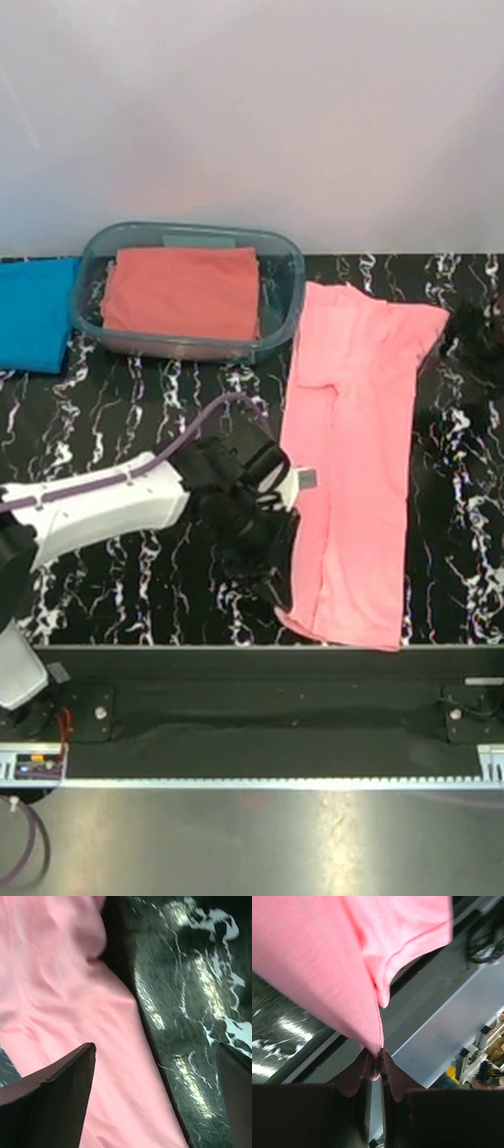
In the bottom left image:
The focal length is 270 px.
Q: tool tip to the pink cloth located at (32, 962), distance please
In millimeters, please.
A: 104
